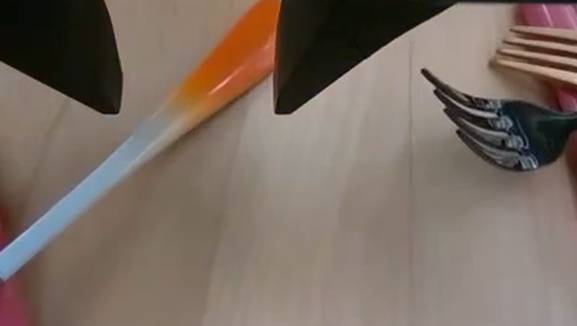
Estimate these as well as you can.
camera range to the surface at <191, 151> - 11.9 centimeters.
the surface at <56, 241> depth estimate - 10.1 centimeters.
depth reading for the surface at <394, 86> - 14.3 centimeters.
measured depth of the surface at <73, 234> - 10.3 centimeters.
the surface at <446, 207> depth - 12.7 centimeters.
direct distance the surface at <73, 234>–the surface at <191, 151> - 3.6 centimeters.
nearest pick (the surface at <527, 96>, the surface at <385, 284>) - The surface at <385, 284>.
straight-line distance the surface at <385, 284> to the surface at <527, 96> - 8.0 centimeters.
